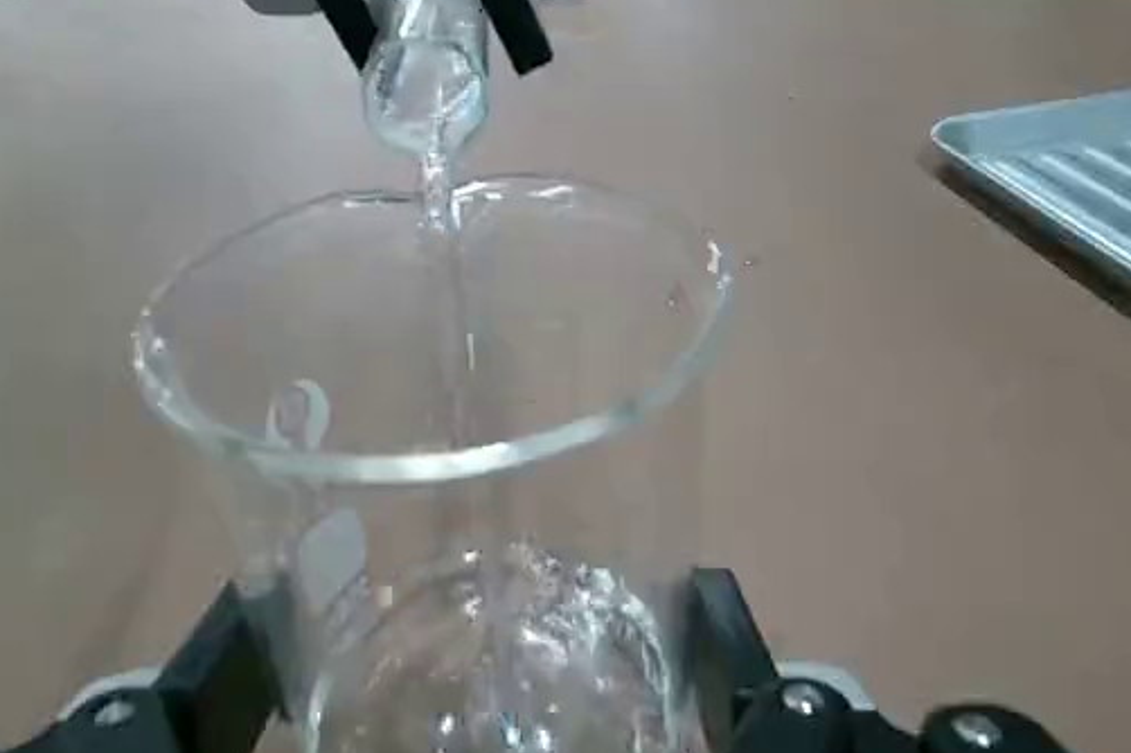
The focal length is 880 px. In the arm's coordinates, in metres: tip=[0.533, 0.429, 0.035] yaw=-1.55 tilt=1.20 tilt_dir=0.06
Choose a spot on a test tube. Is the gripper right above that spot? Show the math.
Test tube: pixel (426, 77)
Going straight down, the gripper lands at: (513, 705)
Offset right in the image ≈ -0.006 m
Offset up in the image ≈ 0.062 m
Image right, in the arm's axes = (cos(yaw), sin(yaw)) = (cos(-1.55), sin(-1.55)) = (0.021, -1.000)
Image up, in the arm's axes = (-sin(yaw), cos(yaw)) = (1.000, 0.021)
Move = offset right · image right + offset up · image up = -0.006 · (0.021, -1.000) + 0.062 · (1.000, 0.021) = (0.062, 0.007) m
Goal = tip + move = (0.533, 0.429) + (0.062, 0.007) = (0.595, 0.436) m
Length of the move = √(0.062² + 0.007²) = 0.062 m
Lined up (within 0.02 m)? 0.062 ≥ 0.02, so no
